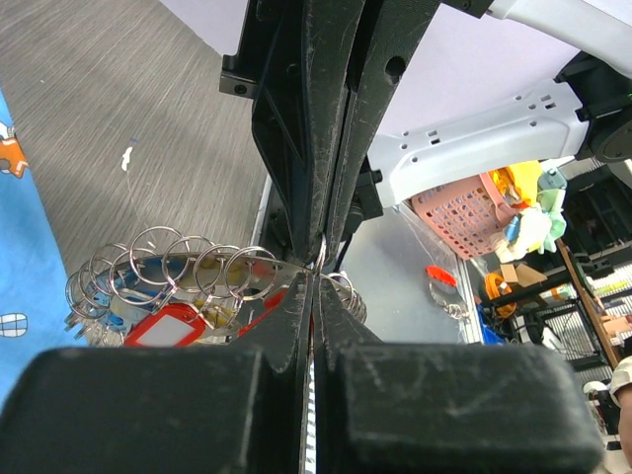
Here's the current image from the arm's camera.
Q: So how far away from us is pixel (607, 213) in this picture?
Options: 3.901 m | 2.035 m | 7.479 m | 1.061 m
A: 3.901 m
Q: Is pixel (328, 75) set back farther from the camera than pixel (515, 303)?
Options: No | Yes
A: No
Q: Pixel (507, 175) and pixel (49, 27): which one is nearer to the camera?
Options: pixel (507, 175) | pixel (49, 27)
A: pixel (49, 27)
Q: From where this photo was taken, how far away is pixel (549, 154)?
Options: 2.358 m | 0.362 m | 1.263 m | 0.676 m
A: 0.362 m
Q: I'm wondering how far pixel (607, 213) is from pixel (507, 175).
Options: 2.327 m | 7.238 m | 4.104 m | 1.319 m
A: 4.104 m
